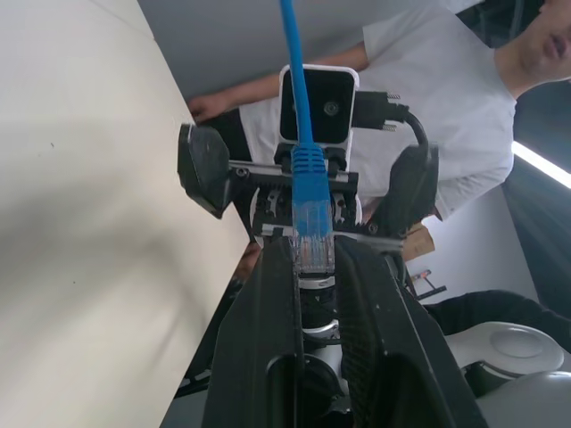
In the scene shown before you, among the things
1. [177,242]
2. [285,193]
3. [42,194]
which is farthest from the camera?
[177,242]

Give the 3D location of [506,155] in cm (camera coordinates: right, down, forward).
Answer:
(53.4, -14.5, 84.3)

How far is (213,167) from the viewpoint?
17.0 centimetres

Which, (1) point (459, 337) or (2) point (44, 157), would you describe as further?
(1) point (459, 337)

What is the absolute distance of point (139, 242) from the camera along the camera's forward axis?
1.056 feet

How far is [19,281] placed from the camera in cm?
19.3

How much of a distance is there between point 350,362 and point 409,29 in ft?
3.177

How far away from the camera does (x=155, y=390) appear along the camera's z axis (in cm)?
26.7

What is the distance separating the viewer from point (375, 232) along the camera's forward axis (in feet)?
0.550

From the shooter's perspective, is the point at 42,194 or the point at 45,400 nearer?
the point at 45,400

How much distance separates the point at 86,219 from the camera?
26.5 cm

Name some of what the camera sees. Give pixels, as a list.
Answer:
- clear plug (311, 242)

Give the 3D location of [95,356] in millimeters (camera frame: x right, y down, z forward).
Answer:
(-122, 91, 224)

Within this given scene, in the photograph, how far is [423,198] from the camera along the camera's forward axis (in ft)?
0.528

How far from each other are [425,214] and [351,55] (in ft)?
2.731

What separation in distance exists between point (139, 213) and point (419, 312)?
0.321 m

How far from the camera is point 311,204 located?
109 mm

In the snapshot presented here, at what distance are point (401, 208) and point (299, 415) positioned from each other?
0.390 feet
